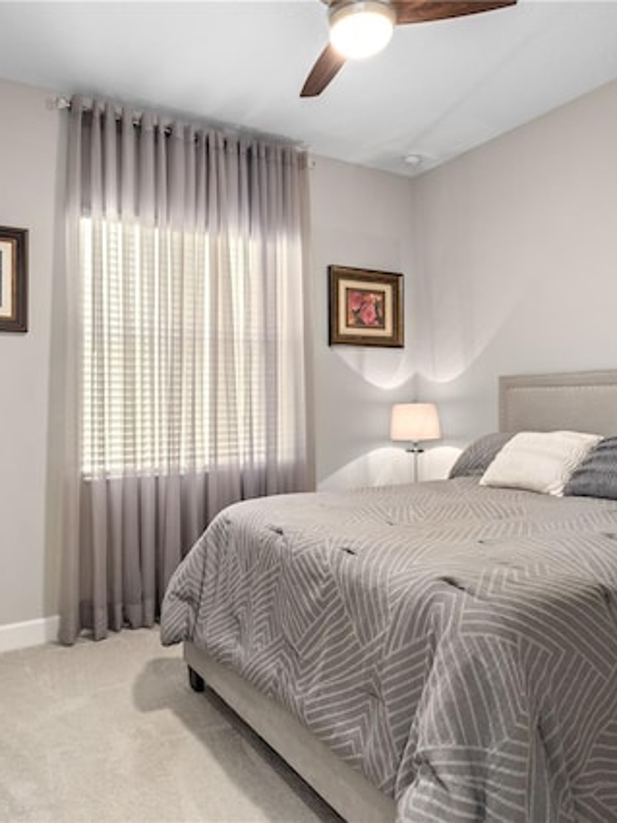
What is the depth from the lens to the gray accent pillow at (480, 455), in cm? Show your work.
Edge pixels: (448, 478), (513, 433)
Real span parallel to the image plane ≈ 40.1 cm
Span in the image = √((513 − 448)² + (478 − 433)²) = 79 px
Focal length ≈ 620 px
Distance from the camera = focal length × real span / span in the image = 620 × 40.1 / 79 = 314.7 cm
